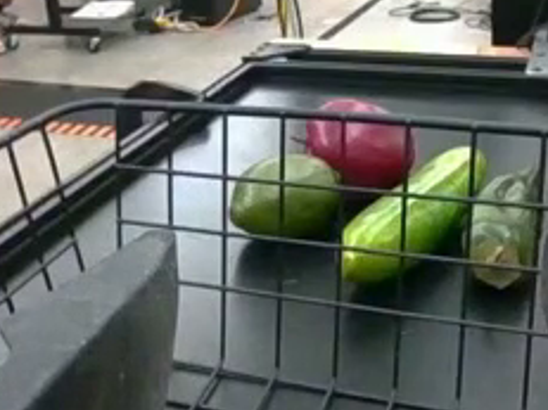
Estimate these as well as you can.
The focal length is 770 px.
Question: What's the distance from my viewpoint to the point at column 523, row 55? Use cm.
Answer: ~79.9 cm

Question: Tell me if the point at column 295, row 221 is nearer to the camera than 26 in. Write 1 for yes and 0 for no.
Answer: 1

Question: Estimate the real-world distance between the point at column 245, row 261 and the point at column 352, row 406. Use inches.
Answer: ~5.6 in

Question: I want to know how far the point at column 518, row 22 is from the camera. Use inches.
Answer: ~41.1 in

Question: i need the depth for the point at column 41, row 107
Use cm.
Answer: ~337.0 cm

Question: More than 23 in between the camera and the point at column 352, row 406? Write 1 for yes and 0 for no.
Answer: 0

